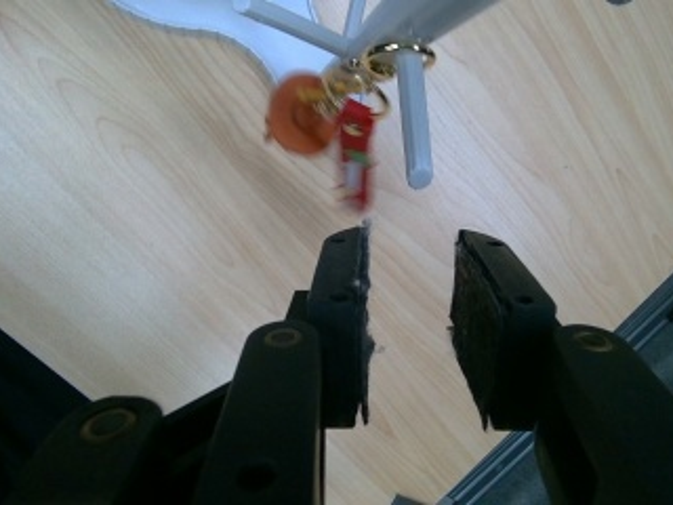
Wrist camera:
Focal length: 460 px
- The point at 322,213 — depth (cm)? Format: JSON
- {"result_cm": 34.0}
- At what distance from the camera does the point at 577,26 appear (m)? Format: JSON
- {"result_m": 0.345}
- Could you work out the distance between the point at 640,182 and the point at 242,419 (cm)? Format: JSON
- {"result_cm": 44.0}
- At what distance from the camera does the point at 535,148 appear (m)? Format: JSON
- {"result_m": 0.360}
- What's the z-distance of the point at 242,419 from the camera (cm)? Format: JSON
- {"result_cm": 5.6}
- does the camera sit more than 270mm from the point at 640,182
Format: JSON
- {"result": true}
